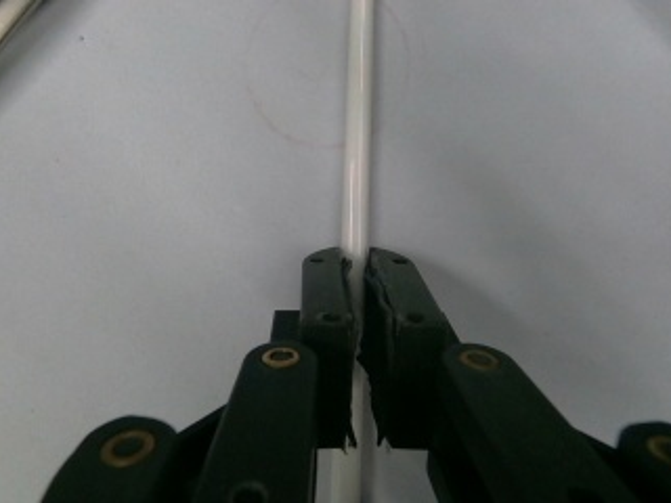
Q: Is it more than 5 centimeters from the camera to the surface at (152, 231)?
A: yes
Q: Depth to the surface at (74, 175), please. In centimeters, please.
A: 10.7 centimeters
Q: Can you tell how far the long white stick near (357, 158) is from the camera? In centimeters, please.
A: 10.7 centimeters
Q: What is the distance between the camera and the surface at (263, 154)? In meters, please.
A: 0.107 meters
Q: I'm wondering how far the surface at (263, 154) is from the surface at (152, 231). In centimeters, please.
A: 3.3 centimeters
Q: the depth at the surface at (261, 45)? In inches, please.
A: 4.2 inches
